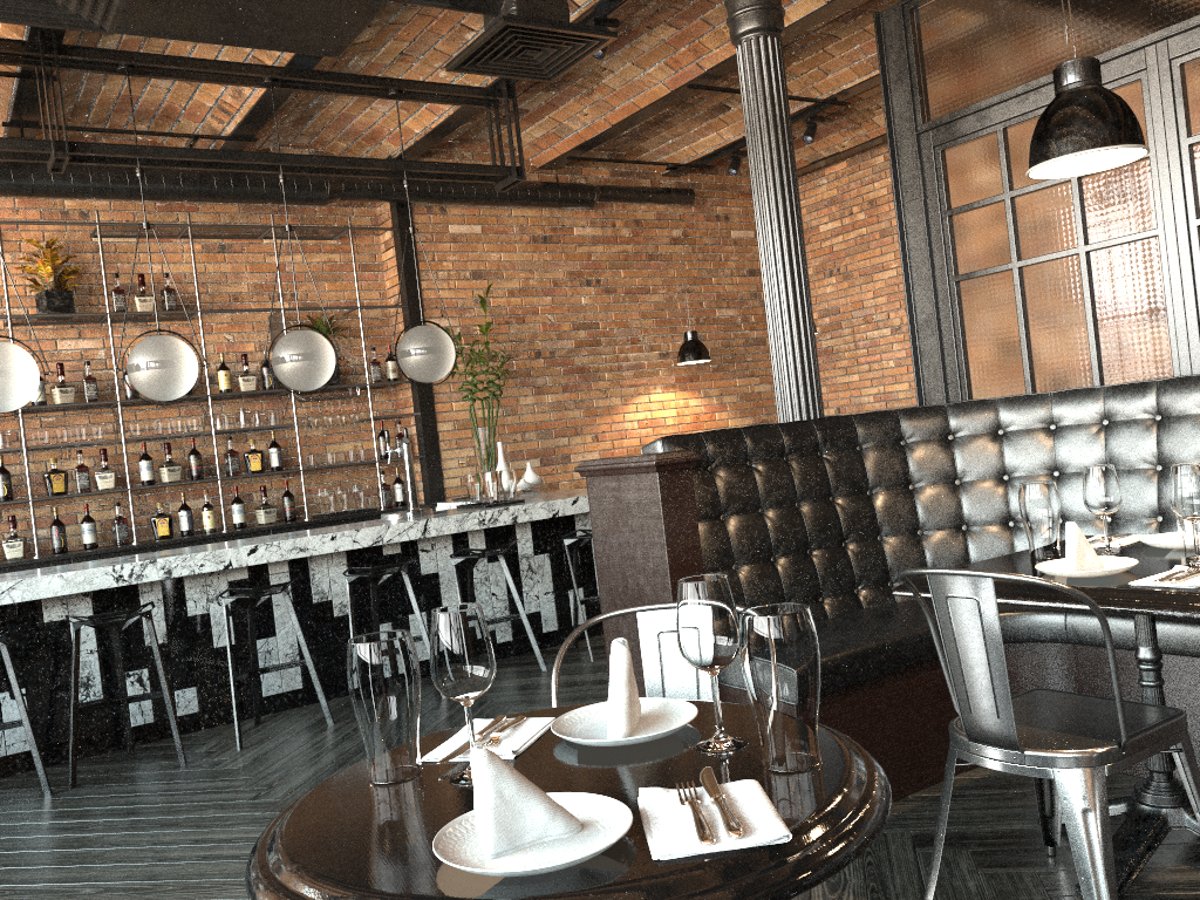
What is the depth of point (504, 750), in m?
1.637
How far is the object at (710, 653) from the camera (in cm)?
149.6
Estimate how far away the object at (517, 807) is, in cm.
120.5
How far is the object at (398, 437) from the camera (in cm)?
792.5
